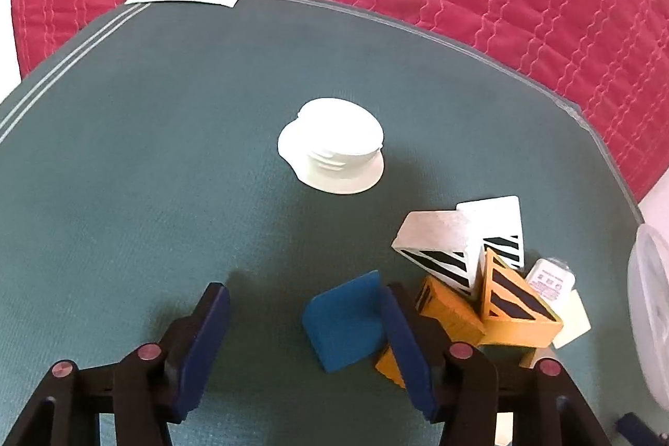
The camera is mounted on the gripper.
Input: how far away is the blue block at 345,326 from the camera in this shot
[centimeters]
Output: 11.2
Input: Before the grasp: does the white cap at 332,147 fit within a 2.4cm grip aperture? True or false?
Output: False
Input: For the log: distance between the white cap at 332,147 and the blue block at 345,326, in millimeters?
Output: 90
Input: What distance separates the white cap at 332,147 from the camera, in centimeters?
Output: 16.3
